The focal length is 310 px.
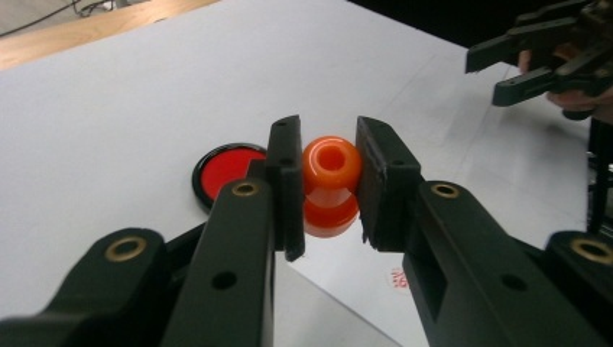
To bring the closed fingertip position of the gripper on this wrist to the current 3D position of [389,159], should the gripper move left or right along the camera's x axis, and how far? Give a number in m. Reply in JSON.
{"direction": "right", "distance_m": 0.017}

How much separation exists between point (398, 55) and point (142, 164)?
33.7 centimetres

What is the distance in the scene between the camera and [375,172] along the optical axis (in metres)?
0.087

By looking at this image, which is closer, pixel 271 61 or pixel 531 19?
pixel 531 19

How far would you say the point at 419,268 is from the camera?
0.078 m

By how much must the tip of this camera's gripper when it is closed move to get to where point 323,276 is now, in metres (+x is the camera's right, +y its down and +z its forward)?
(0.006, 0.070, 0.092)

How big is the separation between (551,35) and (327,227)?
30.8cm

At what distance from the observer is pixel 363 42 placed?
0.426 m

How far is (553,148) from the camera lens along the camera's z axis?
32.7cm

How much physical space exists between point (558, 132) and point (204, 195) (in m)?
0.382

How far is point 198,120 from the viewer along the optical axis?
0.279 metres

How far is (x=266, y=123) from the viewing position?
11.37 inches

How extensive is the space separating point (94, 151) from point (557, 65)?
1.399 feet

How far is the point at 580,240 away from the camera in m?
0.061

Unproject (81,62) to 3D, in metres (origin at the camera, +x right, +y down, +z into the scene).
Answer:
(-0.223, -0.110, 0.308)

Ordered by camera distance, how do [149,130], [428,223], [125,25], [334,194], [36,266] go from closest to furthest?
[428,223] → [334,194] → [36,266] → [149,130] → [125,25]

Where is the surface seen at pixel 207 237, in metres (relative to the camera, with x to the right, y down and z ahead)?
(-0.019, 0.012, 0.060)

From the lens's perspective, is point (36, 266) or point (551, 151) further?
point (551, 151)

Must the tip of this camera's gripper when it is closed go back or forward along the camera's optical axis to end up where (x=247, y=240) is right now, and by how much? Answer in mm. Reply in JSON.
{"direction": "back", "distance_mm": 48}

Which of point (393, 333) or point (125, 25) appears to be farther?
point (125, 25)

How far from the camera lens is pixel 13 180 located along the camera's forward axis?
0.213 meters

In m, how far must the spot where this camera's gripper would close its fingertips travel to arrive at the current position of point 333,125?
0.199

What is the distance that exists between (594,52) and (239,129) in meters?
0.291

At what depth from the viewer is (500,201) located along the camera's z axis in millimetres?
265

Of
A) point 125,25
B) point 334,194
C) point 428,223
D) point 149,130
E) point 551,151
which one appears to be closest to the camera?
point 428,223

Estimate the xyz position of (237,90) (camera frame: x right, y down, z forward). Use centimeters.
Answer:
(-6.9, -8.4, 31.6)
